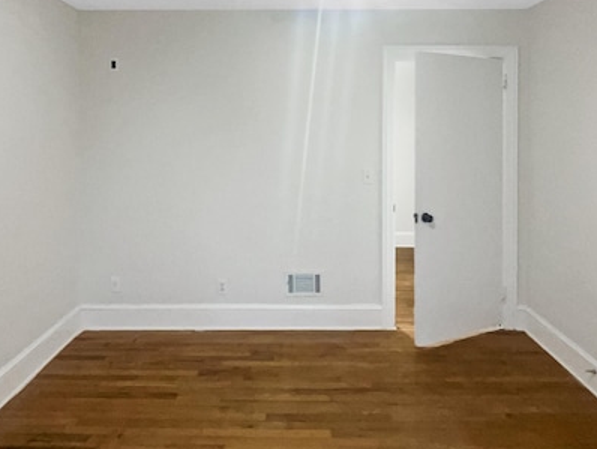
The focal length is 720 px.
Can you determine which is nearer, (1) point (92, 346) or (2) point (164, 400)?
(2) point (164, 400)

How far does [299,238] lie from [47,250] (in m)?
1.82

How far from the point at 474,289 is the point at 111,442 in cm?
293

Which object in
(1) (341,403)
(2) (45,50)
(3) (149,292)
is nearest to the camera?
(1) (341,403)

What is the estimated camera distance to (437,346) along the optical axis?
16.5 ft

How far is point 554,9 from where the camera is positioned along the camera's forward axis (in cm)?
479

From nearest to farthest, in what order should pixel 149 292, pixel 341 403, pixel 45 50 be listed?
pixel 341 403 < pixel 45 50 < pixel 149 292

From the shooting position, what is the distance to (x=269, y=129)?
542cm

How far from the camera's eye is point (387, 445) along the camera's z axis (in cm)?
338

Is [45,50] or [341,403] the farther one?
[45,50]

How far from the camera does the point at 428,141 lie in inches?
201

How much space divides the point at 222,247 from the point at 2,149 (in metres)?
1.92

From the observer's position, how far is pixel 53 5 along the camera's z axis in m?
4.76

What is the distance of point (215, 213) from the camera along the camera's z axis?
5.44 m

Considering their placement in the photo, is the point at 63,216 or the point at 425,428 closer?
the point at 425,428

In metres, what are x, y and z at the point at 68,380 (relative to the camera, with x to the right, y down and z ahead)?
(-1.40, 0.95, 4.32)

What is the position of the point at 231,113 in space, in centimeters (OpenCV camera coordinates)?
(-50, -82, 540)

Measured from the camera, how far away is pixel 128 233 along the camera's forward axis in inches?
214

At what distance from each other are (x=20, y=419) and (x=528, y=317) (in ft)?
11.6

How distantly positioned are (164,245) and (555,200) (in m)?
2.81

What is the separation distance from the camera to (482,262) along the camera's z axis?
5296 millimetres

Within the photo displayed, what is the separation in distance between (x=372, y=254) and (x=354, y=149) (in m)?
0.80

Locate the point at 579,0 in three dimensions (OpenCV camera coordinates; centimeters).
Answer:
(165, -131, 434)
